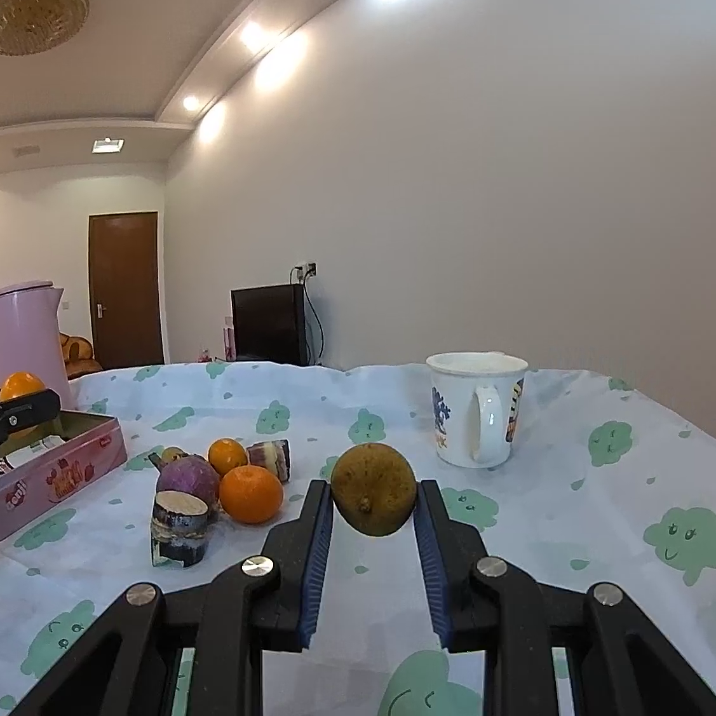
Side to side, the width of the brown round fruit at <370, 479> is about 2.5 cm.
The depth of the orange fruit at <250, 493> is 26.1 cm.
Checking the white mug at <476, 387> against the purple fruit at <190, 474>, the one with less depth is the purple fruit.
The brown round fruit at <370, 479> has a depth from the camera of 11.2 cm.
